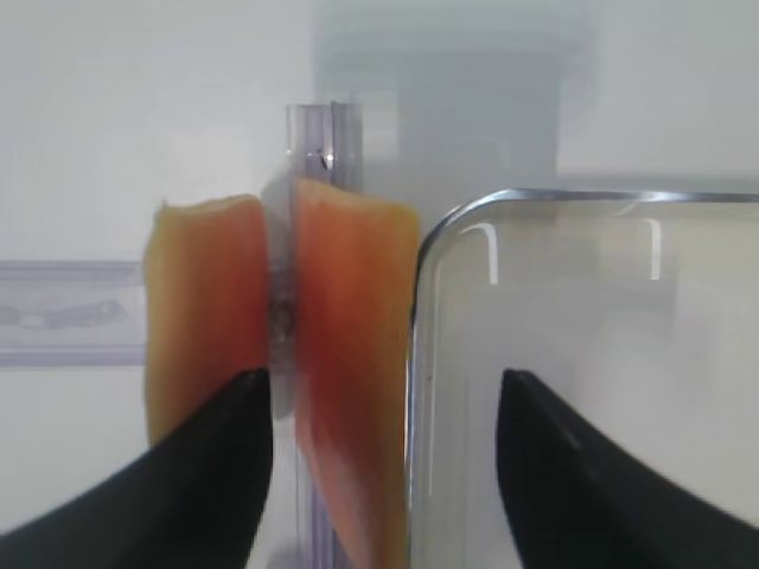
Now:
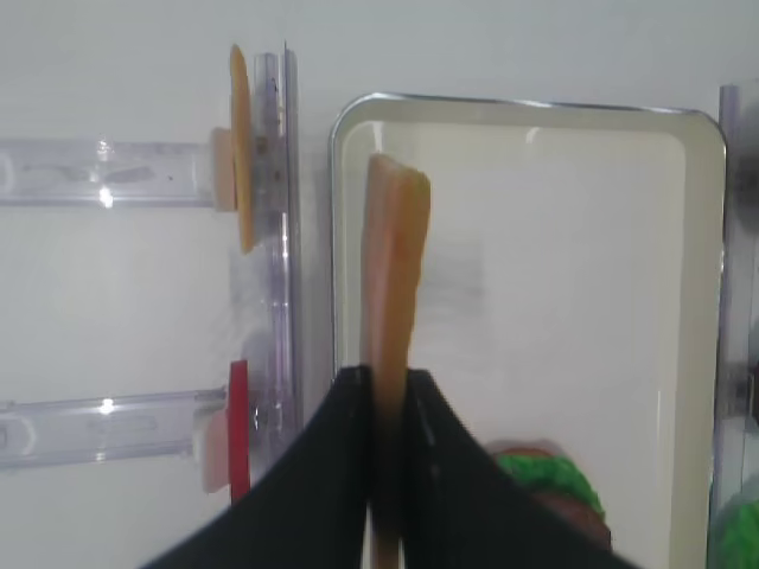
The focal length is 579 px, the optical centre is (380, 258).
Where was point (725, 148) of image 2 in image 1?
out of view
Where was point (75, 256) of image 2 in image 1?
[15, 434]
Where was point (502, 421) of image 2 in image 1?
out of view
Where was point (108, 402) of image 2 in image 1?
out of view
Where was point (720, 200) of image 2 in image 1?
out of view
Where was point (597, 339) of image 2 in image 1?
out of view
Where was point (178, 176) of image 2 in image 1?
hidden
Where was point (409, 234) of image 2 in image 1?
moved
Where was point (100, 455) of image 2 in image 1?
out of view
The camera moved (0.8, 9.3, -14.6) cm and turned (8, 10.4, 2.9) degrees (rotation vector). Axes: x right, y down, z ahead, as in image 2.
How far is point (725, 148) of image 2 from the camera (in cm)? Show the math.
Same point in image 1: out of view, so can't triangulate
Depth by eye ≈ 37.6 cm
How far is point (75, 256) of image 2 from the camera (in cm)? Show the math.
Same point in image 1: (15, 434)
Lens distortion: small
Corrected for the turn = (15, 434) rotated by (-8, -10.4, -2.9) degrees = (-170, 589)
Parallax in y = 589 − 256 = 333 px
Pixels from centre = 589 − 258 = 331 px
Depth = (focal length × move down − pixels from centre × move ahead) ÷ parallax = (579 × 9.3 − 331 × (-14.6)) ÷ 333 = (5384.7 − (-4832.6)) ÷ 333 = 10217.3 ÷ 333 = 30.7 cm
